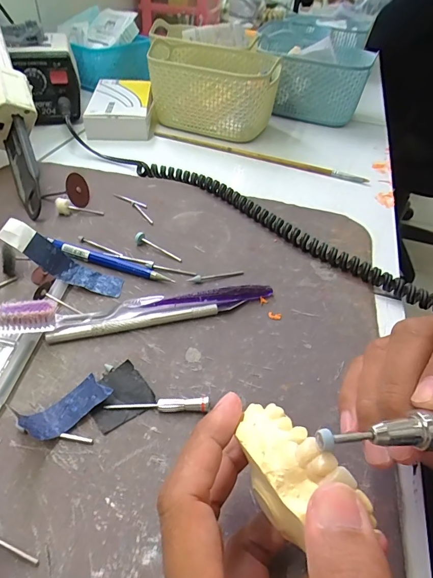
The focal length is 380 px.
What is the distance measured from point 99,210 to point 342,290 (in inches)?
9.23

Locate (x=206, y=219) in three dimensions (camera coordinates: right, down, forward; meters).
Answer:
(-0.010, -0.067, 0.362)

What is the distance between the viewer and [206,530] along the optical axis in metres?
0.117

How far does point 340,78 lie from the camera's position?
51.2cm

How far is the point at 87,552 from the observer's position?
0.546 feet

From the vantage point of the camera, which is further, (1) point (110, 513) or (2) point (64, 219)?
(2) point (64, 219)

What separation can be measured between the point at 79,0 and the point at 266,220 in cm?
96.7

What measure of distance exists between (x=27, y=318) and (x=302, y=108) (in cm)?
49.7

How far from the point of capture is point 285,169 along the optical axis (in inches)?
18.18

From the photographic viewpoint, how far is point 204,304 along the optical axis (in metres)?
0.270

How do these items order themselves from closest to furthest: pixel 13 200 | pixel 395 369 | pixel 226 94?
pixel 395 369 → pixel 13 200 → pixel 226 94

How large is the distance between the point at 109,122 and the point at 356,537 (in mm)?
485

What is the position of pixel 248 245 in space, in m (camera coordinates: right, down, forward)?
(0.029, -0.039, 0.338)

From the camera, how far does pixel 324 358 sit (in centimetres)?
25.2

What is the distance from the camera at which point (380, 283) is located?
307mm

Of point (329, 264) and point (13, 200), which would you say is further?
point (13, 200)

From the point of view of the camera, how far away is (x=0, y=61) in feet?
1.227

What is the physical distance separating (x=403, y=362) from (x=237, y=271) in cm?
17.7

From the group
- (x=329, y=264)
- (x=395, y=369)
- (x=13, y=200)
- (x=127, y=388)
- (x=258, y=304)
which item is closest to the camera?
(x=395, y=369)

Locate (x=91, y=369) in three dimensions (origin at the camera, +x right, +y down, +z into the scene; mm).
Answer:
(-78, 50, 235)

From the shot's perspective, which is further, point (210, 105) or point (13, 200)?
point (210, 105)

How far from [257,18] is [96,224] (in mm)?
1015

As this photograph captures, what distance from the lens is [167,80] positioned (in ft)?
1.519
